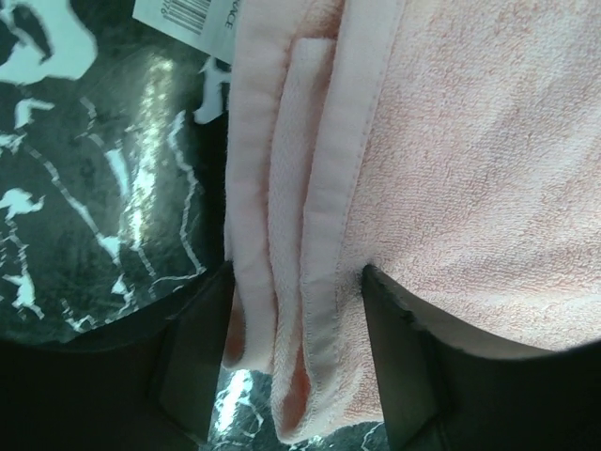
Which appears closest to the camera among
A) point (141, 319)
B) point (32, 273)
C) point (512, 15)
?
point (141, 319)

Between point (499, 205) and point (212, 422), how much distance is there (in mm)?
175

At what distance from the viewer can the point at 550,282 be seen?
0.508ft

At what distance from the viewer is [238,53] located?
107 mm

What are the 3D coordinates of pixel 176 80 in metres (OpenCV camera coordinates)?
(-0.041, -0.049, 0.120)

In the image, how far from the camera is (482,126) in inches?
4.98

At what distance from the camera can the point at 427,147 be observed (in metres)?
0.127

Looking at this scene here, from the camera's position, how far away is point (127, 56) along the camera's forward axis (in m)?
0.115

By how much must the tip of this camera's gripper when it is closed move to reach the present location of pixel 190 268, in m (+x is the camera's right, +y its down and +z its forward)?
(-0.044, -0.003, 0.002)

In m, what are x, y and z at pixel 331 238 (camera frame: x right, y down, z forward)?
(0.011, 0.003, 0.129)

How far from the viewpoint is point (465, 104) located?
0.404 feet

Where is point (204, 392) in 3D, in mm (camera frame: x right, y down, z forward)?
(-29, 49, 108)

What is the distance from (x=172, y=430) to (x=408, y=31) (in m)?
0.127

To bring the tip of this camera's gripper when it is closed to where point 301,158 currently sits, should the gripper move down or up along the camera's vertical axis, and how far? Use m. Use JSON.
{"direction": "up", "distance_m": 0.043}

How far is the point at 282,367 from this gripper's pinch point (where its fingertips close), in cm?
3.9

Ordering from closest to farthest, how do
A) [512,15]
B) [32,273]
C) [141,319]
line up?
[141,319], [512,15], [32,273]

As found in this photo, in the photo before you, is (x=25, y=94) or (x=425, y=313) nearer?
(x=425, y=313)

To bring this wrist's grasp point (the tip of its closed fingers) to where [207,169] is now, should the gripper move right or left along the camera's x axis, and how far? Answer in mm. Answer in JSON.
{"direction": "left", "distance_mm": 33}

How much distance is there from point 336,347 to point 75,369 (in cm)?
11.4

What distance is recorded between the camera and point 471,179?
133 millimetres

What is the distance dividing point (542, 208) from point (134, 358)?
0.486 ft

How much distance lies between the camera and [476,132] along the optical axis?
0.127 m

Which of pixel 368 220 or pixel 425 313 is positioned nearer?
pixel 425 313

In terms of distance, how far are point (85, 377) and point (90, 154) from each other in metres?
0.100

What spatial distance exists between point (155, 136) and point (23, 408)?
0.100 meters

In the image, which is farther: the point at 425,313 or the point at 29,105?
the point at 29,105

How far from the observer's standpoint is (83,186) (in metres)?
0.131
